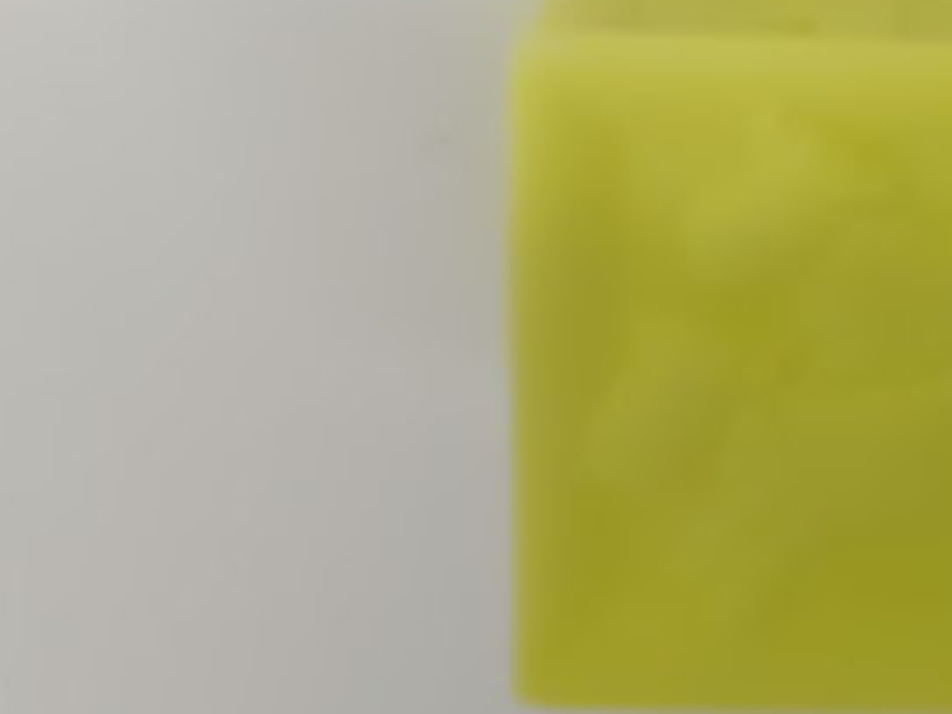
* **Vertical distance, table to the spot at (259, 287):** 0.0 centimetres.
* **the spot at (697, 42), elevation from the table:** 4.7 centimetres.
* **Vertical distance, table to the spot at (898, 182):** 5.0 centimetres.
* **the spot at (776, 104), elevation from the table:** 5.0 centimetres.
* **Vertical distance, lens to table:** 17.3 centimetres.
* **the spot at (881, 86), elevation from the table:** 4.9 centimetres.
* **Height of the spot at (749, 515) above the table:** 5.2 centimetres.
